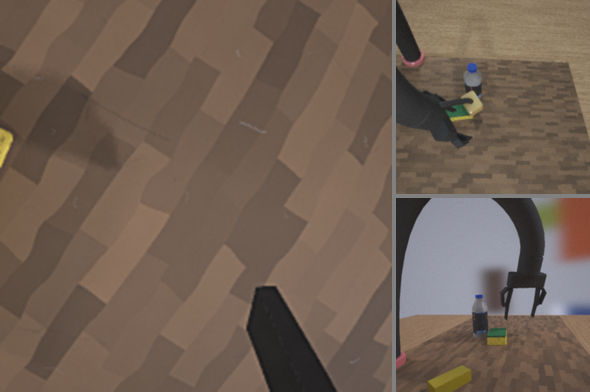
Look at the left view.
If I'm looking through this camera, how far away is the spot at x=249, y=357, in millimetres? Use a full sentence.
The distance between the lens and the spot at x=249, y=357 is 199mm.
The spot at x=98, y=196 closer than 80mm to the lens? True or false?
false
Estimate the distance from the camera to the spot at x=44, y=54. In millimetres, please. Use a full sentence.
The spot at x=44, y=54 has a depth from the camera of 178mm.
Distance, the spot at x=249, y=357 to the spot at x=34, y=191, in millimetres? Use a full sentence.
The spot at x=249, y=357 and the spot at x=34, y=191 are 122mm apart.
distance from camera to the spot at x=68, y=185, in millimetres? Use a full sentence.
Looking through the camera, the spot at x=68, y=185 is about 182mm away.
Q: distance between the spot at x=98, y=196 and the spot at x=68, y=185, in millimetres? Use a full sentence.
The distance of the spot at x=98, y=196 from the spot at x=68, y=185 is about 13mm.
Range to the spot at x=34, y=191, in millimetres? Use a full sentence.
The spot at x=34, y=191 sits 180mm from the camera.
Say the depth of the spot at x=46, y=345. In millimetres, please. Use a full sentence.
The camera sees the spot at x=46, y=345 at a depth of 183mm.
